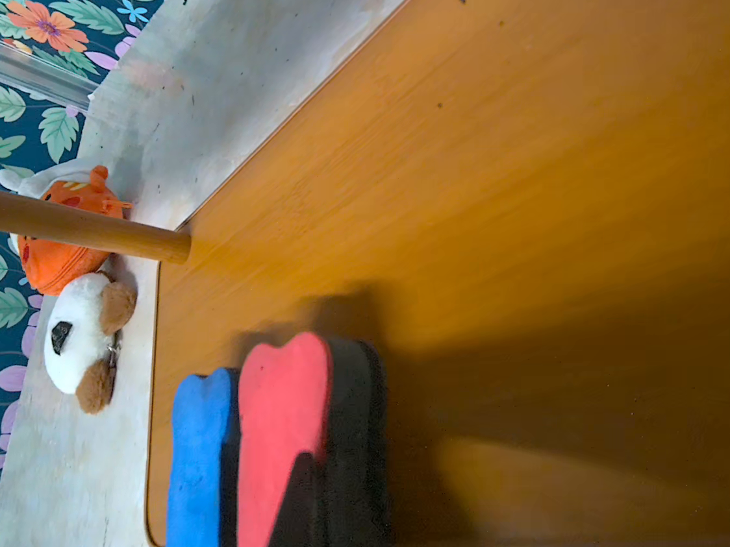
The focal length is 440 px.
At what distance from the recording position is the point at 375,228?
127 millimetres

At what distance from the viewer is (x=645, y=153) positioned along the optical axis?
8.5 cm

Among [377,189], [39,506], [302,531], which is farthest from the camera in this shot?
[39,506]

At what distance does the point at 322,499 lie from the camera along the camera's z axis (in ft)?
0.265

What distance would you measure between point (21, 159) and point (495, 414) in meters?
0.716

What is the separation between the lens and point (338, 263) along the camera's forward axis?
0.134m

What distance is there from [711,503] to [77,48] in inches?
26.99

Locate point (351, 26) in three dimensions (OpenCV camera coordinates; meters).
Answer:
(-0.006, -0.092, 0.166)

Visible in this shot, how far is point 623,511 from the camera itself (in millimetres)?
81

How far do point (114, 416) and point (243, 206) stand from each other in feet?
0.570

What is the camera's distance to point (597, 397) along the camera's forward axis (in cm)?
8.4

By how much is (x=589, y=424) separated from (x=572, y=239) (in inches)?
1.23

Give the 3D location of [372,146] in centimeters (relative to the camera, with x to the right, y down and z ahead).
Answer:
(0.2, -3.7, 13.3)

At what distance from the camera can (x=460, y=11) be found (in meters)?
0.120

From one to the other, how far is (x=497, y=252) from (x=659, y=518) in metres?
0.048

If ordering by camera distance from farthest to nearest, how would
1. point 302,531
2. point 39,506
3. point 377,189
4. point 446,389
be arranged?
point 39,506 → point 377,189 → point 446,389 → point 302,531

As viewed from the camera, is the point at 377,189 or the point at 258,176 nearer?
the point at 377,189

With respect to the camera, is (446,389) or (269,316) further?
(269,316)

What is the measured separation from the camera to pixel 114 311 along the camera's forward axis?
27.2cm

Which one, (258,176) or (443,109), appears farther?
(258,176)

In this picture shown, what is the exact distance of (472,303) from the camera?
10.1 centimetres

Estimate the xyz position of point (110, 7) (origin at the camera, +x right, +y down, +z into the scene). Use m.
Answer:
(-0.288, -0.281, 0.433)

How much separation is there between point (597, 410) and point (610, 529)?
0.017 m
